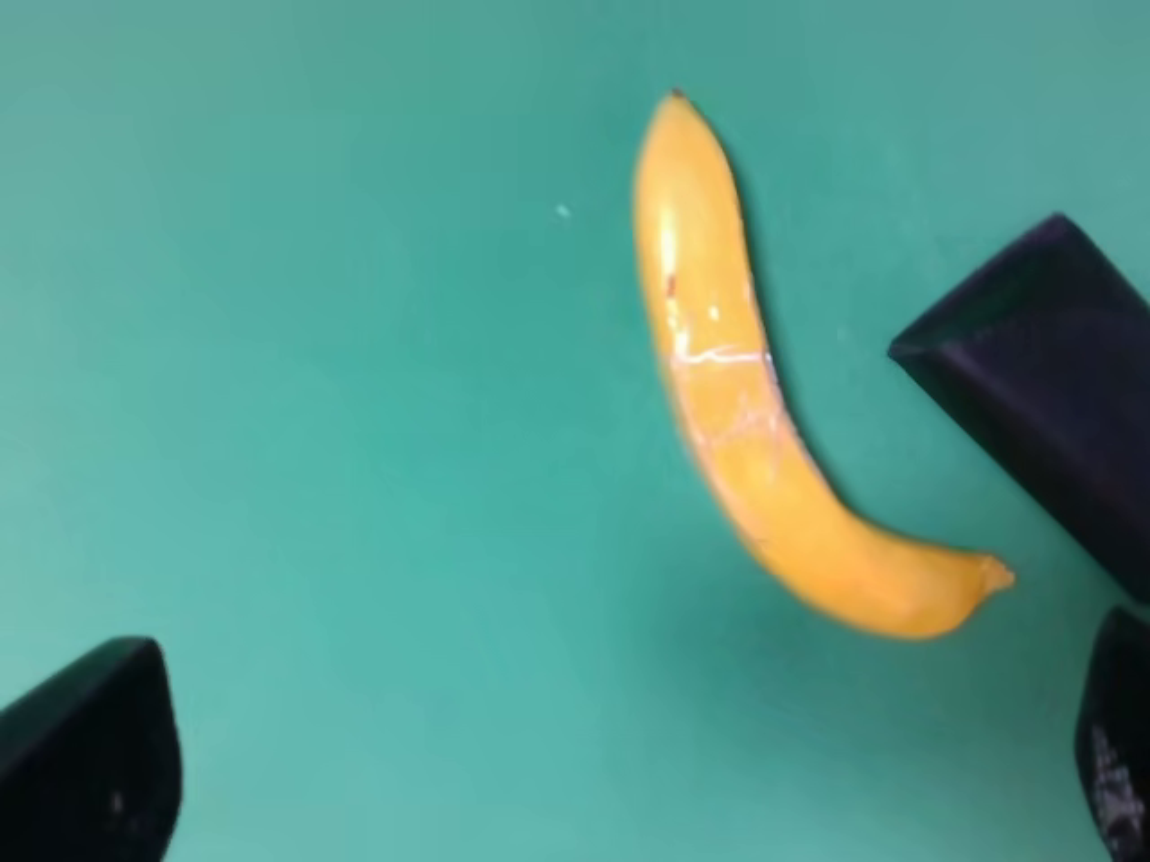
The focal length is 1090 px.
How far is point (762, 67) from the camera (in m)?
0.348
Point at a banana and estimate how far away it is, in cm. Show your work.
Location: (892, 584)
Edges: (634, 201), (930, 637)
Size in the image = √((930 − 634)² + (637 − 201)²) = 527 px
True size ≈ 16.8 cm
Depth = focal length × true size ÷ size in the image = 1090 × 16.8 ÷ 527 = 34.7 cm
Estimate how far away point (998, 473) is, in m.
0.360
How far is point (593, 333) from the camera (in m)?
0.352
